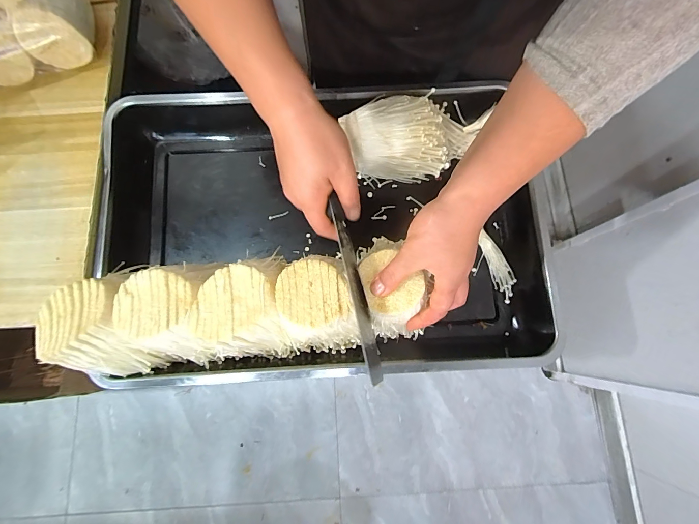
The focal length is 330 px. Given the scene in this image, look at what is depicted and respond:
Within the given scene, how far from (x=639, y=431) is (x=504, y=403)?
32.8cm

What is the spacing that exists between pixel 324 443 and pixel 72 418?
791 mm

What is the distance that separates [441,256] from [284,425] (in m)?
0.909

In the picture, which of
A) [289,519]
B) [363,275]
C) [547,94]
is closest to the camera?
[547,94]

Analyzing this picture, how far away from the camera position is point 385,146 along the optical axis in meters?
0.431

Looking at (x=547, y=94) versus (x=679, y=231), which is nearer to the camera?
(x=547, y=94)

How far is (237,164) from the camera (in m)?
0.517

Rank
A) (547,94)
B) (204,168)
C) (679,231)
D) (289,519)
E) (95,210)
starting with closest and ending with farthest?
1. (547,94)
2. (95,210)
3. (204,168)
4. (679,231)
5. (289,519)

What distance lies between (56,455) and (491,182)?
4.550 ft

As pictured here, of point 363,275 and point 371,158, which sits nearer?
point 363,275

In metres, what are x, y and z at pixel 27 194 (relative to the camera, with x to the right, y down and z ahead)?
(-0.423, -0.089, 0.437)

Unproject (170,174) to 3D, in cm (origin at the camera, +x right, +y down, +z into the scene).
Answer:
(-27.7, -13.5, 51.5)

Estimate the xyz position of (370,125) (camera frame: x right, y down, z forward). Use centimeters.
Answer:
(2.8, -17.8, 43.3)

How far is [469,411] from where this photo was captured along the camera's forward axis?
1031 millimetres

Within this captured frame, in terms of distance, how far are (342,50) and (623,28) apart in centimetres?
37.6

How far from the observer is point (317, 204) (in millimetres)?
331

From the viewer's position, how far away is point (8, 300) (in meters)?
0.405

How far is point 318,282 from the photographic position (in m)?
0.354

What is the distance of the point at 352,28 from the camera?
1.504 ft

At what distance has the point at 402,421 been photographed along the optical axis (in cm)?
103.2

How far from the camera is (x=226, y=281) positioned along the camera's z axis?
0.352 meters

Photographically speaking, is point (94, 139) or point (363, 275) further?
point (94, 139)

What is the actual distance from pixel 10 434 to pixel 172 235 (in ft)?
3.629
